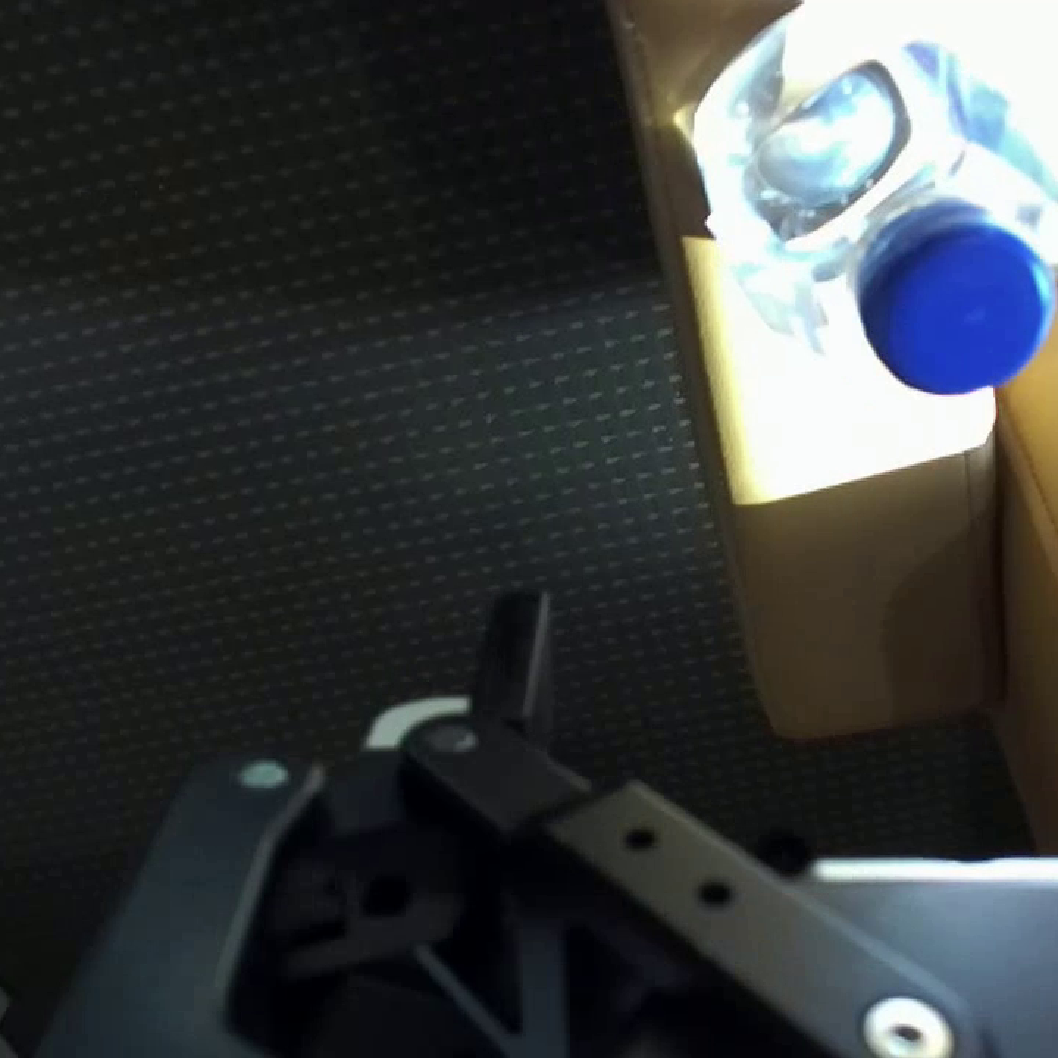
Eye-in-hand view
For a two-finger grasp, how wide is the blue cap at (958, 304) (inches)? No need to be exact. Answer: 1 in
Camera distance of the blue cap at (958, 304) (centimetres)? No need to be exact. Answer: 17 cm
